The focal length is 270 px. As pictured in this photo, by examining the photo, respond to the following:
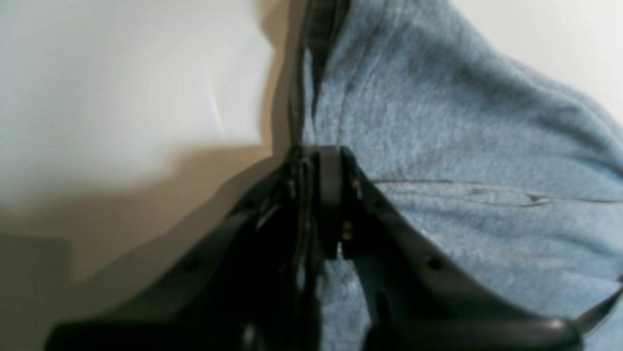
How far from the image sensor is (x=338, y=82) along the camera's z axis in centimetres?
12.1

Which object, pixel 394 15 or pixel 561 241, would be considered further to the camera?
pixel 561 241

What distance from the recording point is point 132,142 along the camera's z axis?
106 mm

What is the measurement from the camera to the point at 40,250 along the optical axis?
9.4 centimetres

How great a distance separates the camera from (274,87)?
124 mm

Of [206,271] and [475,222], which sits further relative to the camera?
[475,222]

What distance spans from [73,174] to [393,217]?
4.64 inches

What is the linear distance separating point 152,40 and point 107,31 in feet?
0.05

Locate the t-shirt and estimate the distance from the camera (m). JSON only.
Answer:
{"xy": [463, 146], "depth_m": 0.148}

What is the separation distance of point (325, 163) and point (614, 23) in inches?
11.03

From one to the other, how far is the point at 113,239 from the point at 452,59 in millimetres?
171

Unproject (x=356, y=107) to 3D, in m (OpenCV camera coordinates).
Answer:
(0.019, -0.034, 0.125)

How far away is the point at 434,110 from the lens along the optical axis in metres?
0.14

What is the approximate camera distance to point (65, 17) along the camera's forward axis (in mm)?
102

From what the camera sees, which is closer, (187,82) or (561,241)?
(187,82)

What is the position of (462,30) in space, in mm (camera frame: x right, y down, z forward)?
(70, -72, 127)

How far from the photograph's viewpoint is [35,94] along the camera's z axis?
98 mm

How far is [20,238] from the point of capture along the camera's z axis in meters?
0.09
